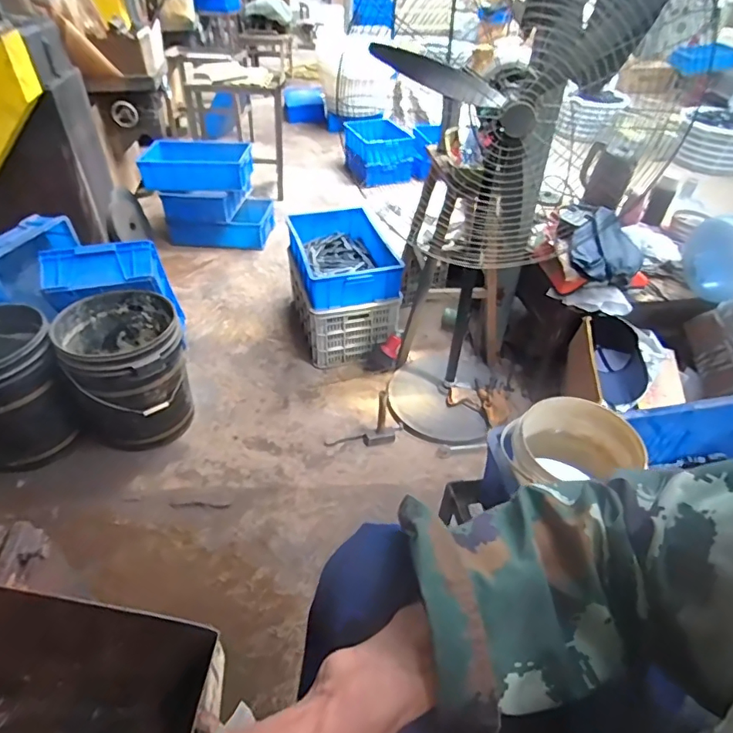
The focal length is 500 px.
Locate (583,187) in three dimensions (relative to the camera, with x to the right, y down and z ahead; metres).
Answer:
(1.019, -0.841, 2.331)

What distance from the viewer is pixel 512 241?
2051mm

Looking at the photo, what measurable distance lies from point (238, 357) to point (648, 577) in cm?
207.6

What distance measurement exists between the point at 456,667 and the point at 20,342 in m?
1.96

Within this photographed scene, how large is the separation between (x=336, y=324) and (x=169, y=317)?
2.053 feet

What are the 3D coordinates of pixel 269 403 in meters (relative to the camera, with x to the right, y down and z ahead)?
(-0.390, 0.151, 2.001)

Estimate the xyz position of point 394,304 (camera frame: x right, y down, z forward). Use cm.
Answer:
(11.7, -25.9, 206.9)

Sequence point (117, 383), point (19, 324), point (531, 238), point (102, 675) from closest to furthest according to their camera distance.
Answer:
point (102, 675), point (117, 383), point (19, 324), point (531, 238)

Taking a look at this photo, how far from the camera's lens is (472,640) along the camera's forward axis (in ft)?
0.96

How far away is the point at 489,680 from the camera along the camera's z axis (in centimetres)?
29.5

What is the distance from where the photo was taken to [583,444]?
0.74m

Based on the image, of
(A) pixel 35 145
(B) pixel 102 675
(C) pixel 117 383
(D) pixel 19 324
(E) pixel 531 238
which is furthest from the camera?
(A) pixel 35 145

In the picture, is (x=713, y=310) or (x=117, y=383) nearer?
(x=117, y=383)

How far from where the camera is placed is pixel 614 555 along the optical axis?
1.060 ft

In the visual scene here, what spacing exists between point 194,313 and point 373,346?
0.97 meters

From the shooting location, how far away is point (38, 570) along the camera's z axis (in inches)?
26.40

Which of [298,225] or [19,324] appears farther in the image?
[298,225]

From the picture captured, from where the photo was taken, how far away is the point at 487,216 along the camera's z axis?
6.623 feet

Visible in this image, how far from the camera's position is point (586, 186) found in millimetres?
2328

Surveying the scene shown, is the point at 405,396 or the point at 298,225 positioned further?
the point at 298,225

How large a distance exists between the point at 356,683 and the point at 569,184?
251.9 centimetres

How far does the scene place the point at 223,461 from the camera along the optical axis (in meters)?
1.74

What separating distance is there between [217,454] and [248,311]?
0.90 metres
